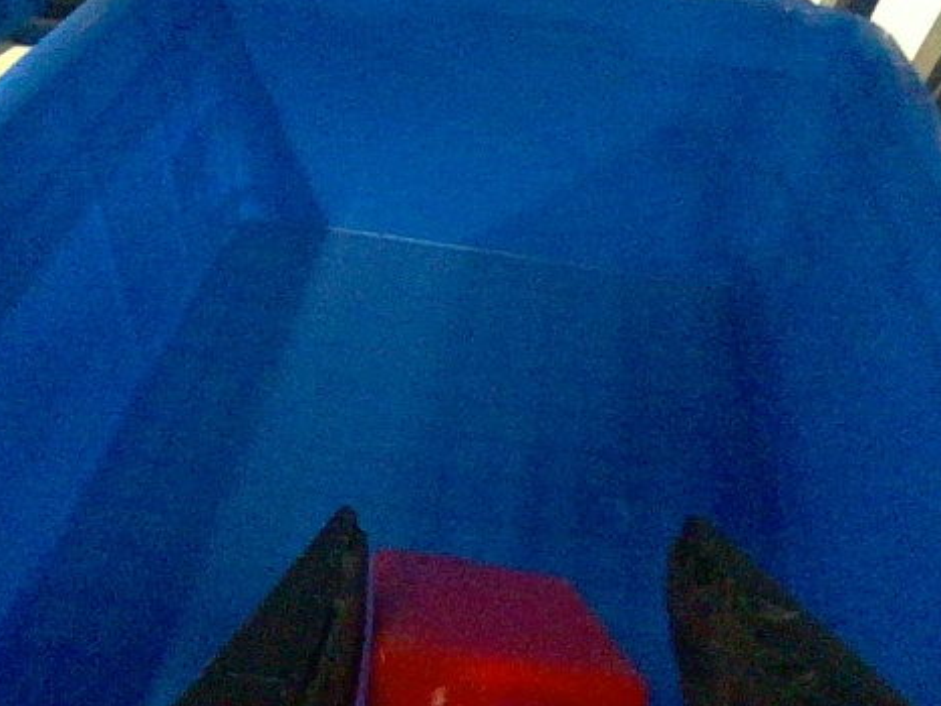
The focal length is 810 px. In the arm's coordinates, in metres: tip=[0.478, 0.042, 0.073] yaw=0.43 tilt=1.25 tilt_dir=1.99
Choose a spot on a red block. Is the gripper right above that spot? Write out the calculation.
Red block: pixel (498, 686)
Going straight down, the gripper lands at: (502, 558)
Gap right in the picture ≈ -0.002 m
Gap up in the picture ≈ -0.021 m
Picture right, in the arm's axes = (cos(yaw), sin(yaw)) = (cos(0.43), sin(0.43)) = (0.909, 0.417)
Picture up, in the arm's axes = (-sin(yaw), cos(yaw)) = (-0.417, 0.909)
Move = gap right × picture right + gap up × picture up = -0.002 × (0.909, 0.417) + (-0.021) × (-0.417, 0.909) = (0.007, -0.020) m
Target = tip + move = (0.478, 0.042) + (0.007, -0.020) = (0.485, 0.022) m
Length of the move = √(0.007² + (-0.020)²) = 0.021 m
Lined up (within 0.02 m)? 0.021 ≥ 0.02, so no
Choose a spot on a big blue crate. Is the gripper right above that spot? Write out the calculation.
Big blue crate: pixel (85, 255)
Going straight down, the gripper lands at: (502, 558)
Gap right in the picture ≈ -0.136 m
Gap up in the picture ≈ 0.171 m
Picture right, in the arm's axes = (cos(yaw), sin(yaw)) = (cos(0.43), sin(0.43)) = (0.909, 0.417)
Picture up, in the arm's axes = (-sin(yaw), cos(yaw)) = (-0.417, 0.909)
Move = gap right × picture right + gap up × picture up = -0.136 × (0.909, 0.417) + 0.171 × (-0.417, 0.909) = (-0.195, 0.099) m
Target = tip + move = (0.478, 0.042) + (-0.195, 0.099) = (0.283, 0.141) m
Length of the move = √((-0.195)² + 0.099²) = 0.219 m
Lined up (within 0.02 m)? 0.219 ≥ 0.02, so no
